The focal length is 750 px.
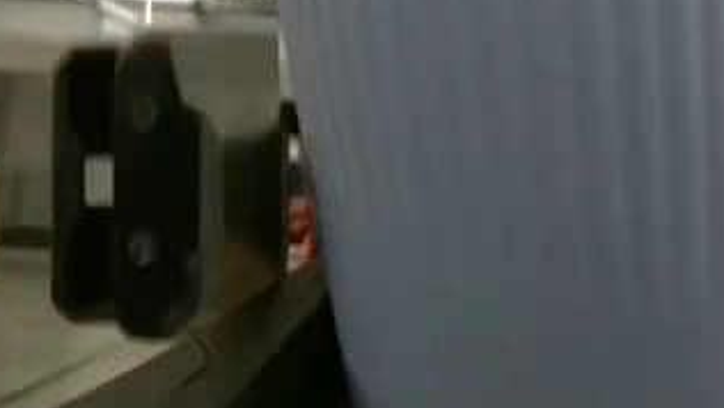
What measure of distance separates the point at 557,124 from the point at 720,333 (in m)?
0.026

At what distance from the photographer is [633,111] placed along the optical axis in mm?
61

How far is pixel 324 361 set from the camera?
0.086m

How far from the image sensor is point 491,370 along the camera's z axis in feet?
0.239

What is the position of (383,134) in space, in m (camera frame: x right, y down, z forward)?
(0.002, -0.007, 0.070)

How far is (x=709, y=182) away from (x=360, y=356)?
41 mm

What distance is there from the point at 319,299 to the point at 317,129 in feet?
0.066

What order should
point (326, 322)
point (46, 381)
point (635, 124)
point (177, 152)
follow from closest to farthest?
point (635, 124) < point (326, 322) < point (177, 152) < point (46, 381)

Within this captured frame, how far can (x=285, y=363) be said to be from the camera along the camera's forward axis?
7.6 cm

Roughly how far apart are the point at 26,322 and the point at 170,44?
5274mm

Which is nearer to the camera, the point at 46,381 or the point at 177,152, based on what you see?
the point at 177,152

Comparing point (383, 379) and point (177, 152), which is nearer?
point (383, 379)

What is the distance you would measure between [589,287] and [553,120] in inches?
0.64

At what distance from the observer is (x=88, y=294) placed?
157 millimetres

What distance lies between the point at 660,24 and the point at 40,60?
514.5 cm

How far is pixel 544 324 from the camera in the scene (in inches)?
2.72

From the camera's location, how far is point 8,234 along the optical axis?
15.640 feet

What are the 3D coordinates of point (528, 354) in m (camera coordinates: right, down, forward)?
(0.016, 0.014, 0.071)

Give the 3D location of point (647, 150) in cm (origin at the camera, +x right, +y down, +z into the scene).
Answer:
(2.5, -0.5, 6.2)

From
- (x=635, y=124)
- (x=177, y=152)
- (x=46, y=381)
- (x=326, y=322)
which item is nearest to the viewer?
(x=635, y=124)

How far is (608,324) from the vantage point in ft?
0.221

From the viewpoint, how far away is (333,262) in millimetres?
83
